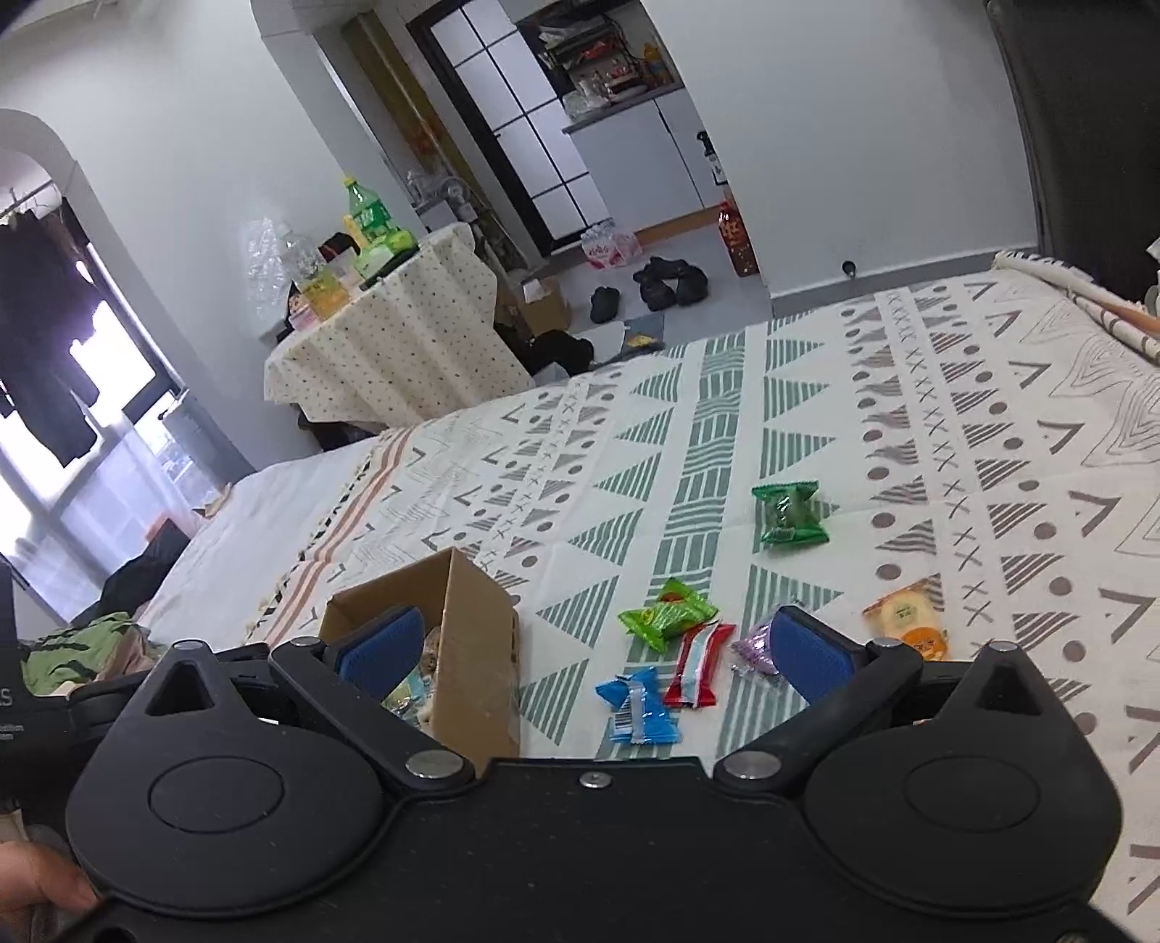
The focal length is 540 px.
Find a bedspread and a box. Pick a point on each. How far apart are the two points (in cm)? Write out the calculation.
Bedspread: pixel (976, 434), depth ≈ 34.5 cm
Box: pixel (549, 313), depth ≈ 211.0 cm
Difference in the image plane ≈ 78.8 cm
Depth difference = 211.0 - 34.5 = 176.5 cm
Total distance = √(difference in the image plane² + depth difference²) = √(78.8² + 176.5²) = 193.3 cm
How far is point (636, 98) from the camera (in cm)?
206.5
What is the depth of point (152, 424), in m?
2.14
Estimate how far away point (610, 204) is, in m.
2.50
